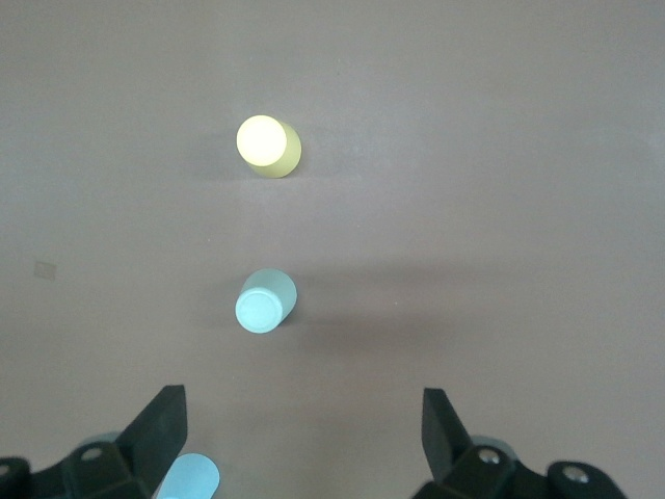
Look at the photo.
[request] Report the depth value at pixel <281, 177>.
(A) 53.9 centimeters
(B) 29.8 centimeters
[reply] (A) 53.9 centimeters
[request] At what distance from the camera does pixel <434, 69> appear?
(A) 51.9 centimeters
(B) 103.0 centimeters
[reply] (A) 51.9 centimeters
[request] what is distance of pixel <224, 308> to the camera
(A) 99.6 centimeters
(B) 175.9 centimeters
(C) 56.4 centimeters
[reply] (C) 56.4 centimeters
[request] Tell me how far it is between pixel <333, 359> and pixel <224, 308>.
(A) 16.9 centimeters
(B) 7.9 centimeters
(C) 11.5 centimeters
(D) 5.4 centimeters
[reply] (A) 16.9 centimeters
[request] Quick check: how far is pixel <281, 177> from pixel <196, 51>?
(A) 40.1 centimeters
(B) 19.5 centimeters
[reply] (B) 19.5 centimeters
[request] What is the distance between the camera and pixel <38, 305>?
(A) 34.8 centimeters
(B) 56.7 centimeters
[reply] (B) 56.7 centimeters
[request] Work out how far pixel <87, 378> is from pixel <38, 305>.
(A) 24.0 centimeters
(B) 12.6 centimeters
[reply] (B) 12.6 centimeters
